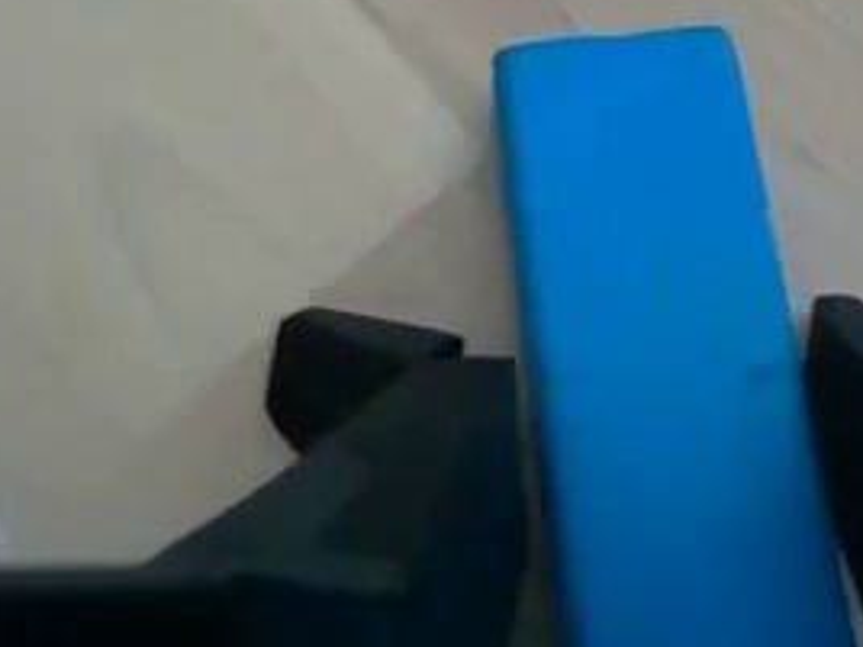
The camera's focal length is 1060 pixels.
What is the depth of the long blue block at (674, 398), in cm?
8.9
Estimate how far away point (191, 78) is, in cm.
10.4
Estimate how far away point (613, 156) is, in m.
0.094
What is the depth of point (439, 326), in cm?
9.8
